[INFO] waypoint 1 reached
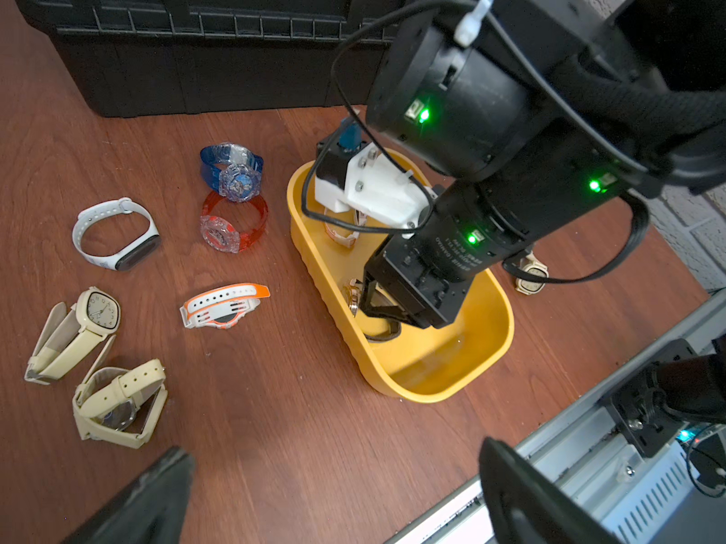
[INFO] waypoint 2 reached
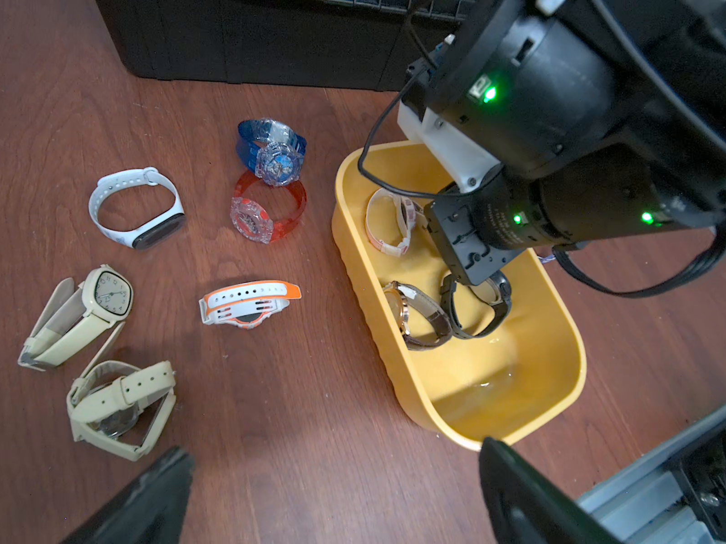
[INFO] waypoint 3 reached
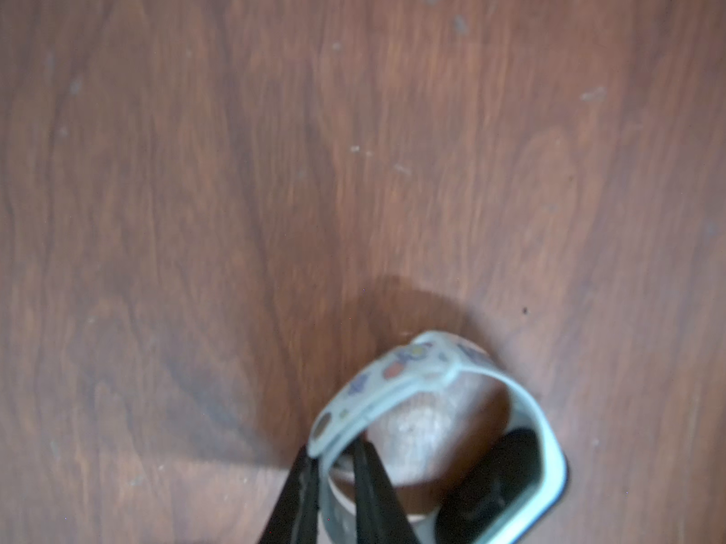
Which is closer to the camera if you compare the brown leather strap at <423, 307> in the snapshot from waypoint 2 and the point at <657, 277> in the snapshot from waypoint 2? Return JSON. {"answer": "brown leather strap at <423, 307> in the snapshot from waypoint 2"}
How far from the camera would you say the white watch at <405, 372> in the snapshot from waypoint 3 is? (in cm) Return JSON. {"answer_cm": 7.8}
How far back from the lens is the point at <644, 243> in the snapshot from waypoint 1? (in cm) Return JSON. {"answer_cm": 54.8}
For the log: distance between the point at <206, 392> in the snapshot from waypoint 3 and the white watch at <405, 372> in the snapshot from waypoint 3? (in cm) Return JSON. {"answer_cm": 6.0}
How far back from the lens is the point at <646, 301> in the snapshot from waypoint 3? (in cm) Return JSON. {"answer_cm": 9.2}
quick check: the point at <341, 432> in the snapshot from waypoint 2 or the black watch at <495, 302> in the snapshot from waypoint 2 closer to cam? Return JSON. {"answer": "point at <341, 432> in the snapshot from waypoint 2"}
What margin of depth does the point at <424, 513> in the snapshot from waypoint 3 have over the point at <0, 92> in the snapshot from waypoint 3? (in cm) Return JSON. {"answer_cm": 3.2}
